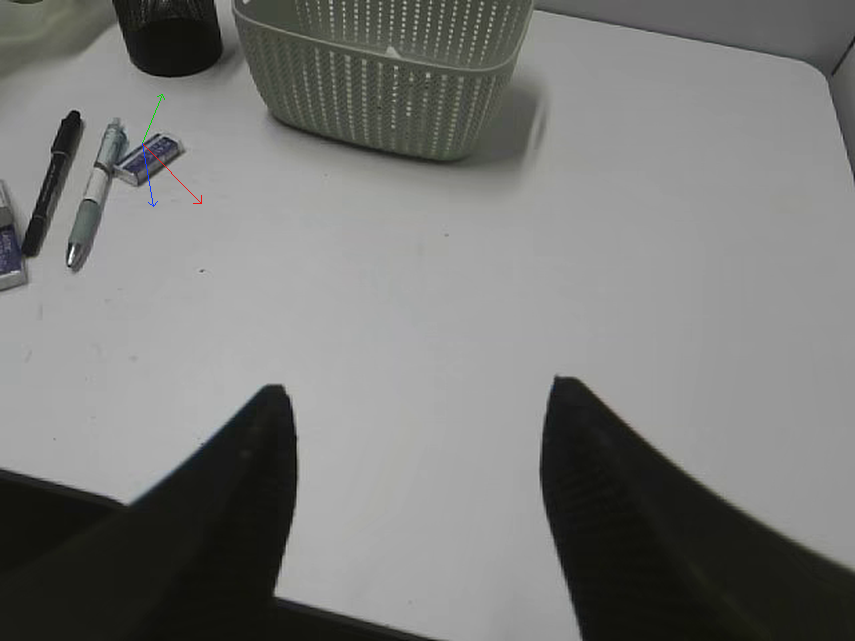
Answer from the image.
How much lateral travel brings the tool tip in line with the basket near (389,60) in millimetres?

16 mm to the left

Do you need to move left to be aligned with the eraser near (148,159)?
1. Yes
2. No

1

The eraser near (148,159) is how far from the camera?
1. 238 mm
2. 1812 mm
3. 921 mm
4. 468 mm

4

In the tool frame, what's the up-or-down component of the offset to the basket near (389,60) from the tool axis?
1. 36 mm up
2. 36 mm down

1

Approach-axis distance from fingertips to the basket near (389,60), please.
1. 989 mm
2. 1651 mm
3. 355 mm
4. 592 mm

3

